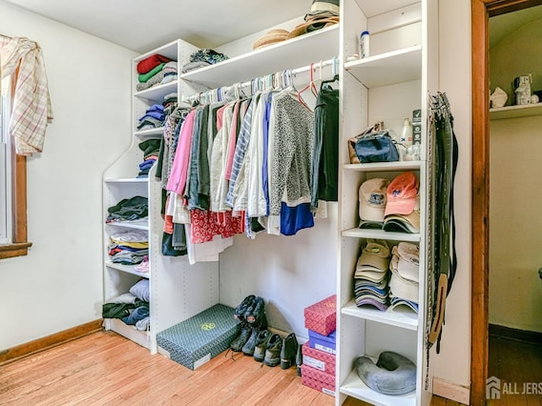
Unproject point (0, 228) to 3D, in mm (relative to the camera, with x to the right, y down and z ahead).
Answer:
(-1741, 163, 2126)

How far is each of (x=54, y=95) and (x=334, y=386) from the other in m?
2.61

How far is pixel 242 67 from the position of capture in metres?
2.08

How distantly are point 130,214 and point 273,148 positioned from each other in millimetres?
1509

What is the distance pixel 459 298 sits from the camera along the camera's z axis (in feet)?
5.22

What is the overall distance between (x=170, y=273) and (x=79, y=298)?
78 centimetres

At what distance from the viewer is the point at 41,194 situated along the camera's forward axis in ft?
7.40

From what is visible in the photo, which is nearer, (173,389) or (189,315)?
(173,389)

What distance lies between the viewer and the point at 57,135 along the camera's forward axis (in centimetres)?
232

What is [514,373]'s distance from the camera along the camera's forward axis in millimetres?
1847

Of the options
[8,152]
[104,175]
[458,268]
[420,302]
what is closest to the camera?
[420,302]

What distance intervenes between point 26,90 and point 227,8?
4.42ft

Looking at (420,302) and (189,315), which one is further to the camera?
(189,315)

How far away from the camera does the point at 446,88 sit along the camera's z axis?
1.60 meters

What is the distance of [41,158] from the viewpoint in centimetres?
225

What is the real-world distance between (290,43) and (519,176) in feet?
6.16

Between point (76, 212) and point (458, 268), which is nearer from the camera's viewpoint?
point (458, 268)

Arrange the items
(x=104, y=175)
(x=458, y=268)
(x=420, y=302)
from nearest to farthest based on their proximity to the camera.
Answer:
(x=420, y=302) → (x=458, y=268) → (x=104, y=175)

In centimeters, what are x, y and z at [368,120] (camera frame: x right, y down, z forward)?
(56, -47, 180)

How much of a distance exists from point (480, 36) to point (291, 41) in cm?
94

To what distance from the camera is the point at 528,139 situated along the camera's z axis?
7.22 feet

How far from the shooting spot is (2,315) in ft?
6.86

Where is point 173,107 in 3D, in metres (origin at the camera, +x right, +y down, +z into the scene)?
(-0.67, -0.65, 2.21)
